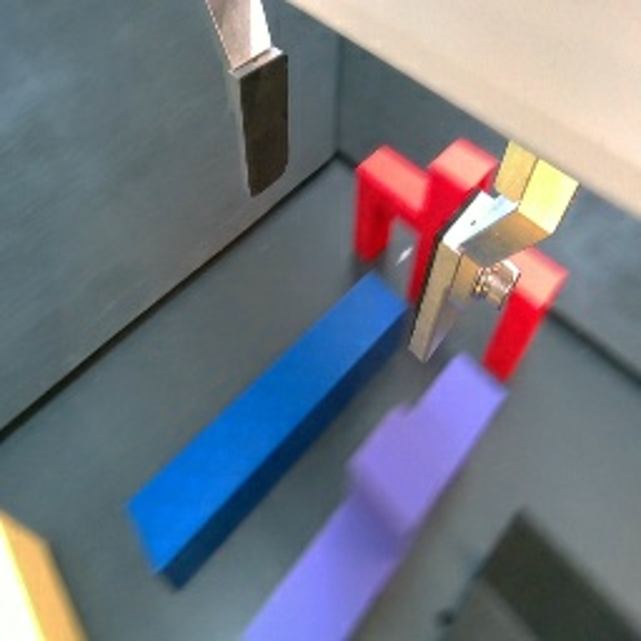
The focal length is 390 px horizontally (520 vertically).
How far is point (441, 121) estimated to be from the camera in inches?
14.47

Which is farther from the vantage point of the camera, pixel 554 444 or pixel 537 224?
pixel 554 444

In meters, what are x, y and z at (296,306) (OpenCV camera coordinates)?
(-0.014, -0.011, 0.334)

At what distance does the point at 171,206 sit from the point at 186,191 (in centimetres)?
1.7

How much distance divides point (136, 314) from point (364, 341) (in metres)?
0.186

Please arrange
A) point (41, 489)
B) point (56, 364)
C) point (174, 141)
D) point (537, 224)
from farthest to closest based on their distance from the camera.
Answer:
point (174, 141), point (56, 364), point (41, 489), point (537, 224)

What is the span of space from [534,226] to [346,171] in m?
0.343

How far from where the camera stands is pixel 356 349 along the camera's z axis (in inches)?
10.51

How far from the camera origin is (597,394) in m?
0.290

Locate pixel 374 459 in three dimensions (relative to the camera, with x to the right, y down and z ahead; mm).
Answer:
(25, 42, 162)

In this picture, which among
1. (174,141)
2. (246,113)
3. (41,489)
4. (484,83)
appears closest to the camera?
(484,83)

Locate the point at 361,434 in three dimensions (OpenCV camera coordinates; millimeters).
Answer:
(35, 59, 278)

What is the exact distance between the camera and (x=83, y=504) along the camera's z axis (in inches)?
10.09

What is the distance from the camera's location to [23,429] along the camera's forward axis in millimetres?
282

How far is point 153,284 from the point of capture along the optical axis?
0.325 m

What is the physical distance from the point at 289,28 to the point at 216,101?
0.101 m

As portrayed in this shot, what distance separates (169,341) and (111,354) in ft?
0.150

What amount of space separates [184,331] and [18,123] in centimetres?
15.9

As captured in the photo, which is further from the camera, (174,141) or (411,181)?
(174,141)

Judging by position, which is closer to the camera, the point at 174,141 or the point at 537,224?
the point at 537,224

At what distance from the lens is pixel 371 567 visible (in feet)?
0.568

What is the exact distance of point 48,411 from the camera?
290 millimetres

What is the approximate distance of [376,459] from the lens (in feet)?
0.532
